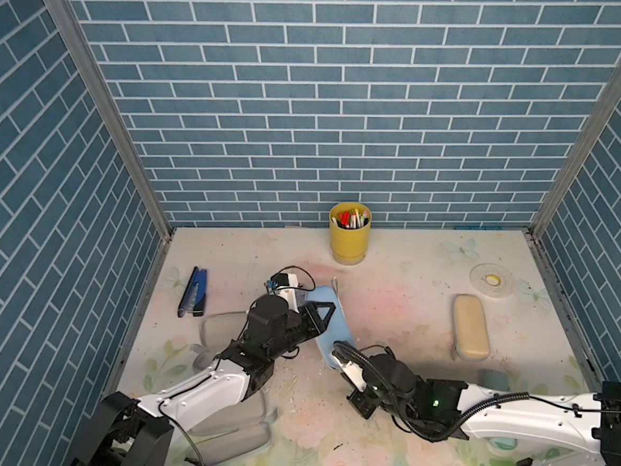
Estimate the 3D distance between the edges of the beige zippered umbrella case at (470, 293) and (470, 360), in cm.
19.1
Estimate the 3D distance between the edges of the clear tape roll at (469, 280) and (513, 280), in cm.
12.3
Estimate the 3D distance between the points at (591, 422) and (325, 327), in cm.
45.9
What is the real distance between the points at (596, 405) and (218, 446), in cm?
70.0
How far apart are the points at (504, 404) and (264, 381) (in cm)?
37.7
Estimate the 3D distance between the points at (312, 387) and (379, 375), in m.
0.393
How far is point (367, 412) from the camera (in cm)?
72.1
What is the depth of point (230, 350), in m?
0.660
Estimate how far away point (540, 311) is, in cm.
107.7
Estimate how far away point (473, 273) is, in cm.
112.7
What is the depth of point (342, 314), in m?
0.855
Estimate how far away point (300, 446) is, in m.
0.829
